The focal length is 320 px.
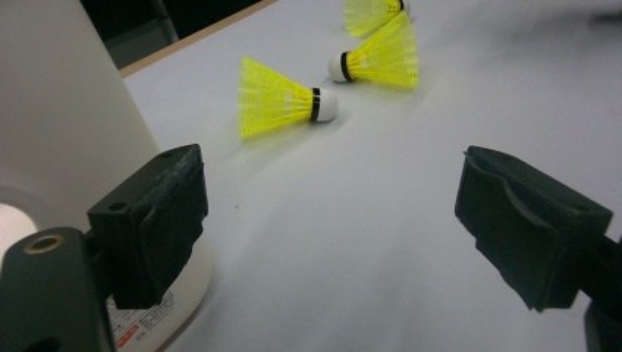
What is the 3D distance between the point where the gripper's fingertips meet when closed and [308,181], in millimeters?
114

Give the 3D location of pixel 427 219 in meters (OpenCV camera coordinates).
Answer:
(0.068, 0.025, 0.184)

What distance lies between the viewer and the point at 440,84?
0.290 metres

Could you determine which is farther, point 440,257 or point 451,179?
point 451,179

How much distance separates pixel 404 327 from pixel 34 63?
164 mm

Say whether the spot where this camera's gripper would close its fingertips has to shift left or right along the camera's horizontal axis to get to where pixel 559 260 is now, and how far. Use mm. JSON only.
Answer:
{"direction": "right", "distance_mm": 47}

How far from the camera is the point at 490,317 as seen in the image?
0.141 metres

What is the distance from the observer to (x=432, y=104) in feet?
0.881

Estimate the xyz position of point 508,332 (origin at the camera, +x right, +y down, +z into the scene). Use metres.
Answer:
(0.085, 0.067, 0.136)

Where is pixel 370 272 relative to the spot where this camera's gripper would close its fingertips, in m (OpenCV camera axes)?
(0.026, 0.054, 0.057)

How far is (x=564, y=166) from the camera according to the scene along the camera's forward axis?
199 millimetres

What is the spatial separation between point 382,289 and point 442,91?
0.649ft

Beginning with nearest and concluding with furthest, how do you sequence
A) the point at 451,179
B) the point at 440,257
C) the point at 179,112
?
1. the point at 440,257
2. the point at 451,179
3. the point at 179,112

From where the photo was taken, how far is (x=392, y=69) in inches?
11.19

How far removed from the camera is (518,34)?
1.136ft

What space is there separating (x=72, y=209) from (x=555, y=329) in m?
0.192

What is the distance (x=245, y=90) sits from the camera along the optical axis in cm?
25.8

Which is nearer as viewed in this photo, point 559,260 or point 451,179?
point 559,260

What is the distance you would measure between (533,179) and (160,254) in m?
0.090

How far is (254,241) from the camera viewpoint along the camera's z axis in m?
0.189

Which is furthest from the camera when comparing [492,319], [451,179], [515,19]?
[515,19]

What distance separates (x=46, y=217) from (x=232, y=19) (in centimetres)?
57.7

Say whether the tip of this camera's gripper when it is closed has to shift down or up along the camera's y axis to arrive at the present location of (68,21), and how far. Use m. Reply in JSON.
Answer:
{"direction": "up", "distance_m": 0.041}

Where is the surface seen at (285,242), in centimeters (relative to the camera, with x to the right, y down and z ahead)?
(-1.5, 3.9, 18.6)

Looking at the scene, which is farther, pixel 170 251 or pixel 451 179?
pixel 451 179

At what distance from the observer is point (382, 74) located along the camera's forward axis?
11.40 inches

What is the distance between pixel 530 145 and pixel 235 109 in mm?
246
